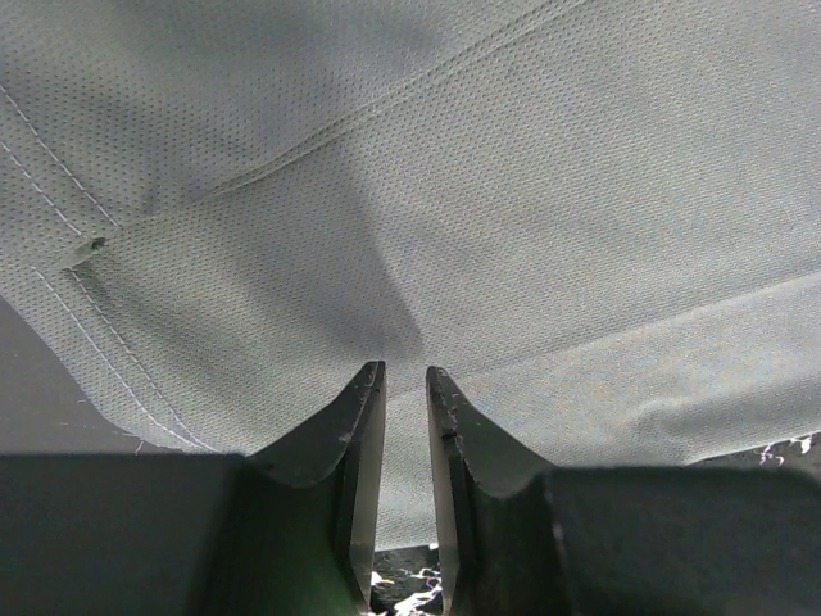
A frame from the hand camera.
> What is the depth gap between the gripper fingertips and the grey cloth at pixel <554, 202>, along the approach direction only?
3.0 centimeters
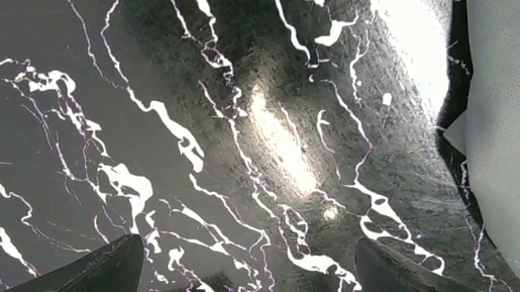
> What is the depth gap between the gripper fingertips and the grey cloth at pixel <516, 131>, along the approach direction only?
6.9 centimeters
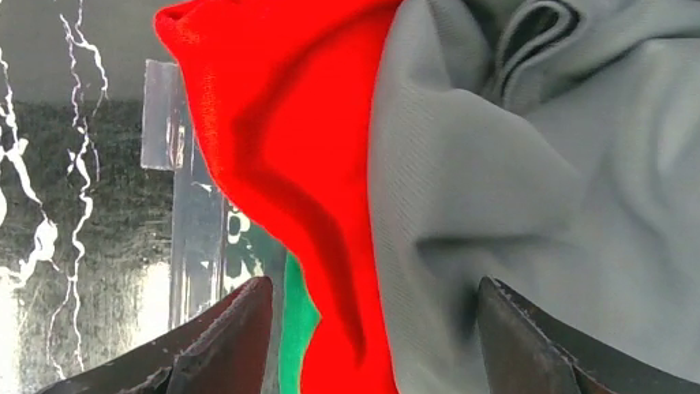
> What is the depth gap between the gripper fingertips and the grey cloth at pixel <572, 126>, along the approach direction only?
5.2 centimeters
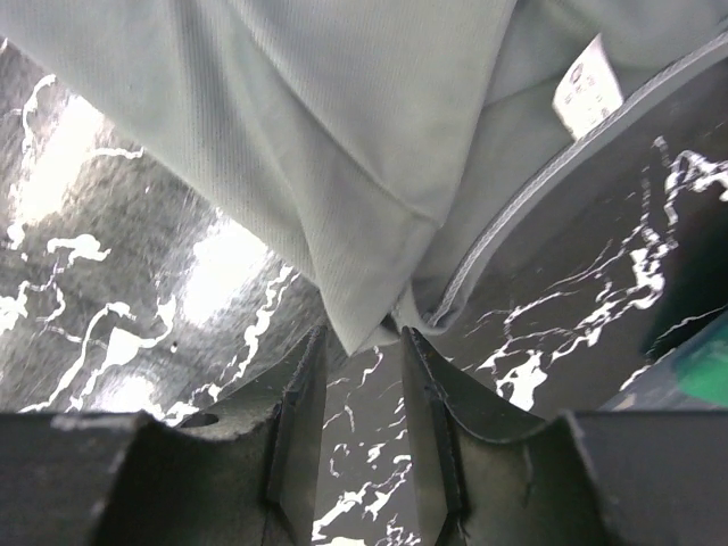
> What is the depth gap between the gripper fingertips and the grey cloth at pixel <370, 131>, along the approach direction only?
6.7 centimeters
